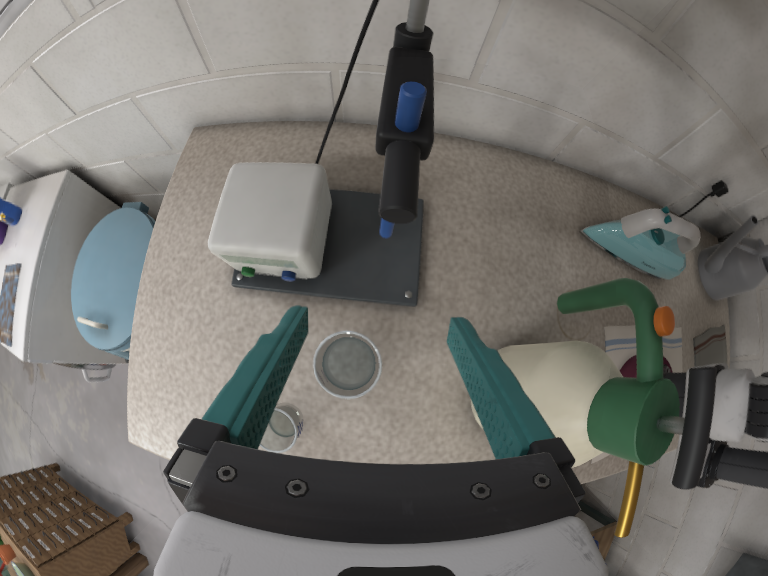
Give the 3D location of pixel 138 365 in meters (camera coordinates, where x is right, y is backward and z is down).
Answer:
(-0.393, -0.345, 0.124)

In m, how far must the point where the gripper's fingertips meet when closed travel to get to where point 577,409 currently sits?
0.181

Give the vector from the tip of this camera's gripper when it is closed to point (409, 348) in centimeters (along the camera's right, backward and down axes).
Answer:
(3.7, -21.6, 5.9)

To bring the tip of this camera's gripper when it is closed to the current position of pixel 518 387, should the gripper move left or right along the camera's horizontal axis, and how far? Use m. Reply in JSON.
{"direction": "right", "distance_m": 0.055}

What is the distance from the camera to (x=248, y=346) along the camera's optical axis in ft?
1.209

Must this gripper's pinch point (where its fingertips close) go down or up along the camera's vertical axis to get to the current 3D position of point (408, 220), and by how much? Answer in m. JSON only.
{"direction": "up", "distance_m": 0.053}

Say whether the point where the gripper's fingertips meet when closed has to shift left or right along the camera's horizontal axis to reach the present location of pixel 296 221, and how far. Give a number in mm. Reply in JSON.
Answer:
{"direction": "left", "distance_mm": 88}

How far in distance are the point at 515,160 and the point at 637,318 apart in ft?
1.282

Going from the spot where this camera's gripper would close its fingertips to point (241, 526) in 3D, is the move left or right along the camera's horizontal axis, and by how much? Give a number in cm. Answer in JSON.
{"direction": "left", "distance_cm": 2.2}

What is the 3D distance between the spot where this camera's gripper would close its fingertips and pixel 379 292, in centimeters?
21.7

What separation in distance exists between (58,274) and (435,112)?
1.053 metres

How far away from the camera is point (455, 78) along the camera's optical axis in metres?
0.338

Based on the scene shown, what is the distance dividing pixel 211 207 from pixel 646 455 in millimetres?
595

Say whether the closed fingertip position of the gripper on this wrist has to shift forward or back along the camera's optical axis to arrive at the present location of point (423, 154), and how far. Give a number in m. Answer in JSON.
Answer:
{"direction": "back", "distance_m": 0.023}

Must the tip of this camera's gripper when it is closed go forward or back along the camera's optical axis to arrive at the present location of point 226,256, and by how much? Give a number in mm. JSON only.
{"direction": "forward", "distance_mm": 130}

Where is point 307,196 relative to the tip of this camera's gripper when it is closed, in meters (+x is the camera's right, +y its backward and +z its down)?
(-0.080, -0.133, -0.120)

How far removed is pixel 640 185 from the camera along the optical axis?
1.481 feet

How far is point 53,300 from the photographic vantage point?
0.457 m

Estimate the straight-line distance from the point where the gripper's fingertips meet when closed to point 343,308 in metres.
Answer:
0.227

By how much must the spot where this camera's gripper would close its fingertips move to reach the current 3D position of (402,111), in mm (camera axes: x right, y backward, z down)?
(11, 47, -103)
